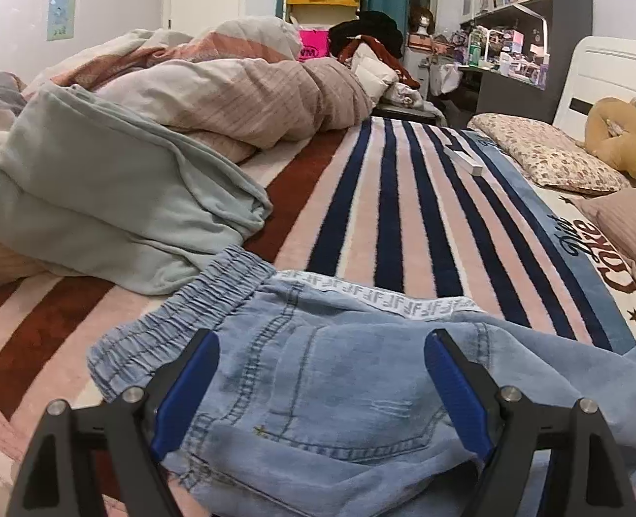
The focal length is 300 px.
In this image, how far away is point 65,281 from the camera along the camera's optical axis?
0.248 m

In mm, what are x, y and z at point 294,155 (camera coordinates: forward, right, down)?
(599, -49, -212)

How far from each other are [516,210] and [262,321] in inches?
19.51

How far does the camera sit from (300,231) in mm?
369

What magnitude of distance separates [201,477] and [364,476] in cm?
8.9

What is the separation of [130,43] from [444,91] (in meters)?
1.528

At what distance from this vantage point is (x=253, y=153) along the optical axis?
0.591m

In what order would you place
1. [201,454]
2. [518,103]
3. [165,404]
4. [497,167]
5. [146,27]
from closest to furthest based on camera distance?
[165,404] → [201,454] → [497,167] → [518,103] → [146,27]

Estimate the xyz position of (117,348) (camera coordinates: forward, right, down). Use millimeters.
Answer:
(162, -133, 61)

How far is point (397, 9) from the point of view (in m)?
1.840

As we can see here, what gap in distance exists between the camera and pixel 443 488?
0.119m

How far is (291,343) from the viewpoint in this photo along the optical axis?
0.614ft

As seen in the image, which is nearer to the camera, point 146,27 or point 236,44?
point 236,44

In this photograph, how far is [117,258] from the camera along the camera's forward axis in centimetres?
26.9

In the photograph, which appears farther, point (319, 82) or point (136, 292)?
point (319, 82)

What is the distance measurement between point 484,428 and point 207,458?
137 mm

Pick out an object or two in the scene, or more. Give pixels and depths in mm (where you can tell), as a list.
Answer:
- folded pale green garment (98, 194): 241 mm
- striped blanket (389, 219): 410 mm
- white headboard (620, 81)
- small white box (468, 165): 620 mm
- heaped pink duvet (236, 101): 455 mm

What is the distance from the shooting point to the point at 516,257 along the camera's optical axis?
1.154ft
